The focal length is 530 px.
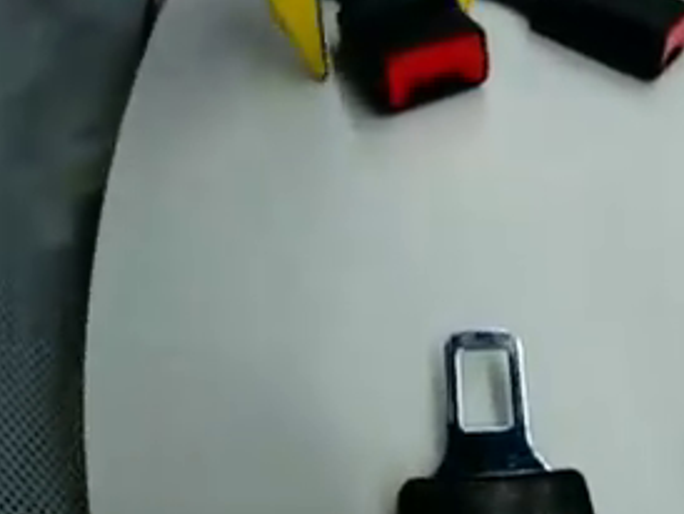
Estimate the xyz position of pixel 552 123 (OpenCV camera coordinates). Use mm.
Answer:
(82, -57, 199)

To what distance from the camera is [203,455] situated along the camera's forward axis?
0.151m

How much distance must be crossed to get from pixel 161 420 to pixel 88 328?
55mm

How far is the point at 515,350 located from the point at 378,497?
58 millimetres

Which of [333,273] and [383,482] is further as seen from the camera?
[333,273]

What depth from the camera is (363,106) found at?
0.223m

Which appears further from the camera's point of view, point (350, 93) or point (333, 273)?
point (350, 93)

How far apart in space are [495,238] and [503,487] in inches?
3.48

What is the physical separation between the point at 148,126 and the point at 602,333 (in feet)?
0.742

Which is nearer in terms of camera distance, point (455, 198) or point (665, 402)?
point (665, 402)

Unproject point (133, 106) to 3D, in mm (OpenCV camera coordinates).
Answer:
(-116, -84, 265)

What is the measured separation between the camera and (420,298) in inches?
6.47

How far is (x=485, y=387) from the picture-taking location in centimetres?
14.3

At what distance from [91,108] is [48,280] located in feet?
0.408

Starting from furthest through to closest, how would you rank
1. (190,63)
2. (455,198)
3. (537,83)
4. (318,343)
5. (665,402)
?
(190,63) > (537,83) > (455,198) > (318,343) > (665,402)

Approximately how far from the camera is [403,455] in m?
0.138

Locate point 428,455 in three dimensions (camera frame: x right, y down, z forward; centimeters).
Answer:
(2.2, 5.4, 13.6)

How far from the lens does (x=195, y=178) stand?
0.219 metres

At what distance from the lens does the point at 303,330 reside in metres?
0.167

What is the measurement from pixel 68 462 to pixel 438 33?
209 mm

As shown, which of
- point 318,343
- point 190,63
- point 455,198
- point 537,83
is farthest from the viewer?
point 190,63

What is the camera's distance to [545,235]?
16.9cm

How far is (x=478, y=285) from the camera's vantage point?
6.42 inches
